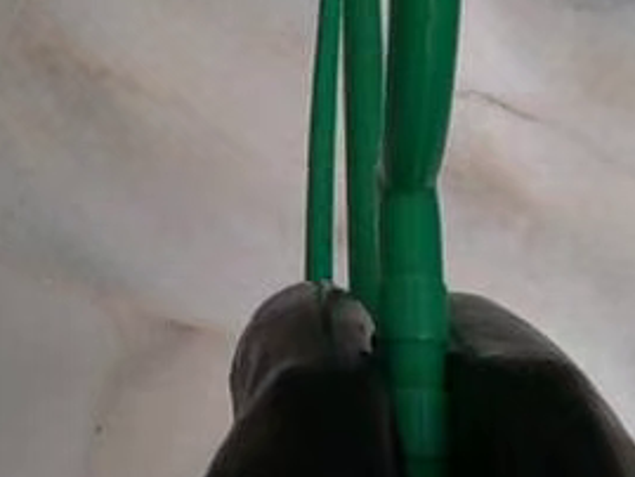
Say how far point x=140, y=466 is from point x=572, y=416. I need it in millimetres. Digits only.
577

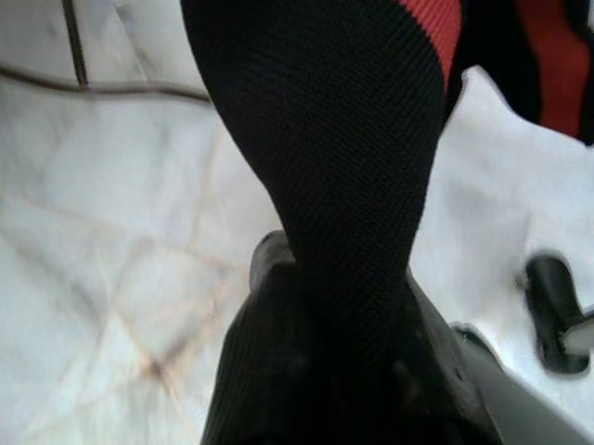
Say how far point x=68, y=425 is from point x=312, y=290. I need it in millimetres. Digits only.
825

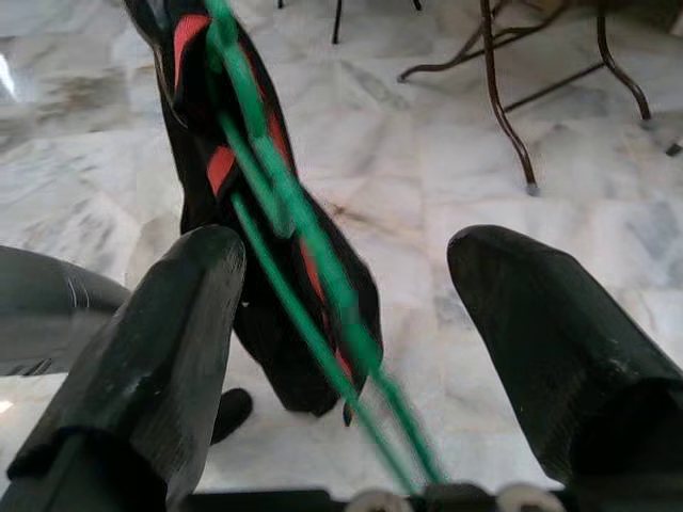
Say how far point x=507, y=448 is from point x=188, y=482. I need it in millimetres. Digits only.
822

